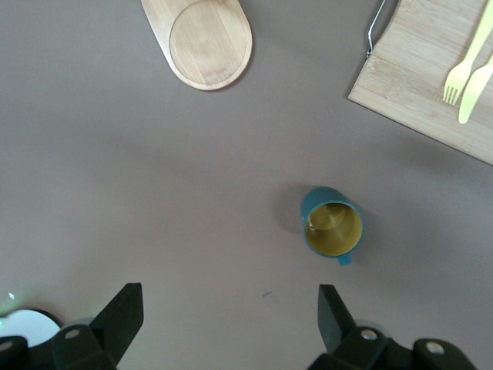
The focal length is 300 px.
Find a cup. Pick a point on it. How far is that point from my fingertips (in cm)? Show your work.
Where the fingertips would meet: at (230, 301), depth ≈ 16.4 cm
Cup: at (333, 220), depth ≈ 49.4 cm
Ahead = object depth − fingertip depth = 49.4 − 16.4 = 33.0 cm
Right of the fingertips ≈ 15.0 cm
Down from the fingertips ≈ -1.0 cm
Straight-line distance = √(ahead² + right² + down²) = √(33.0² + 15.0² + (-1.0)²) = 36.3 cm
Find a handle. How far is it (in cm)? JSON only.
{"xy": [478, 42], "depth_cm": 40.2}
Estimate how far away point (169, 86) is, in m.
0.484
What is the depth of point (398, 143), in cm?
46.3
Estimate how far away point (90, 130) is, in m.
0.514
